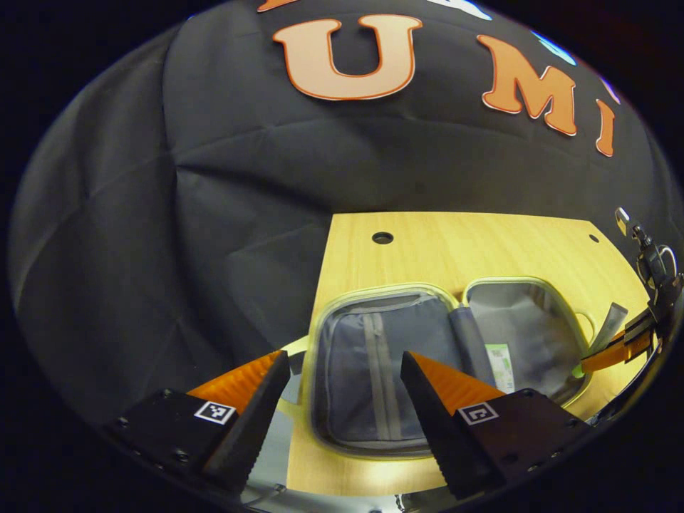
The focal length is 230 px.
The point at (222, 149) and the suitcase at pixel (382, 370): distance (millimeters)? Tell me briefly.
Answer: Measured in 3D, the distance from the point at (222, 149) to the suitcase at pixel (382, 370) is 675mm.
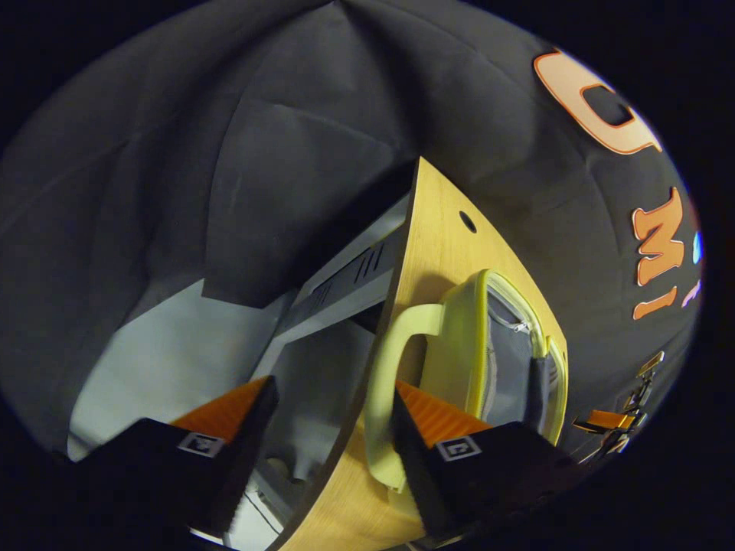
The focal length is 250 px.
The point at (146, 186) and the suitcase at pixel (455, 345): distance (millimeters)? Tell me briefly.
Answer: Measured in 3D, the distance from the point at (146, 186) to the suitcase at pixel (455, 345) is 584mm.
